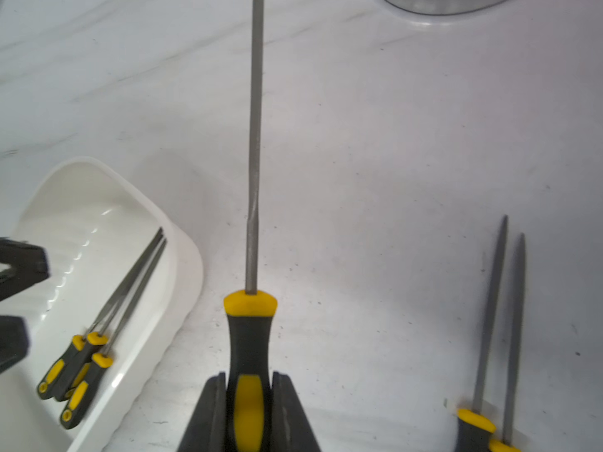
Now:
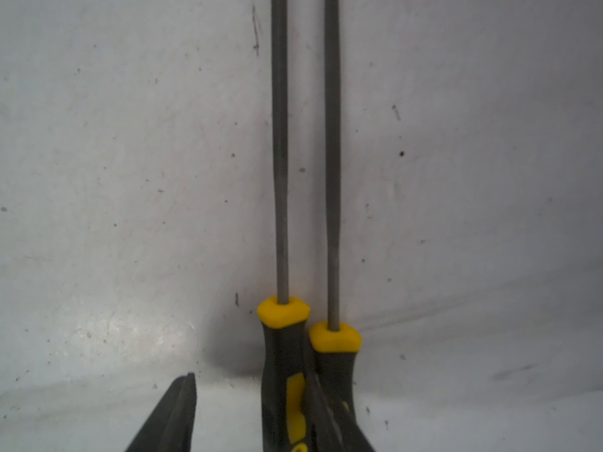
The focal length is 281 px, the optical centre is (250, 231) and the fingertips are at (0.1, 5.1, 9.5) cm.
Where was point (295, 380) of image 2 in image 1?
out of view
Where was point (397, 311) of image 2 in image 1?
out of view
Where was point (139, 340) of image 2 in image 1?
[373, 403]
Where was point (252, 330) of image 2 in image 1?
[452, 427]
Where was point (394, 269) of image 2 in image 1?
[568, 427]
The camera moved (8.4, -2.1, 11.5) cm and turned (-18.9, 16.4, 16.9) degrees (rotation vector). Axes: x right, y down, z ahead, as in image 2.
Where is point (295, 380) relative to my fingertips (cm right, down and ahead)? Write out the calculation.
In image 1: out of view, so can't triangulate
Depth by eye ≈ 9.7 cm
Right of the camera ≈ 1.6 cm
Down from the camera ≈ 4.8 cm
Offset = (right, down, depth) - fingertips = (1.6, 4.8, 9.7) - (0.1, 5.1, 9.5) = (1.5, -0.3, 0.2) cm
Would closing now pinch that exact spot? yes
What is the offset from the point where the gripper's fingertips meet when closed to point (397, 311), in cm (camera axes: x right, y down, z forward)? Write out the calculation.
In image 1: out of view, so can't triangulate
Depth by eye ≈ 10.3 cm
Right of the camera ≈ 5.4 cm
Down from the camera ≈ 2.7 cm
Offset = (right, down, depth) - fingertips = (5.4, 2.7, 10.3) - (0.1, 5.1, 9.5) = (5.3, -2.4, 0.8) cm
Would closing now pinch that exact spot? no
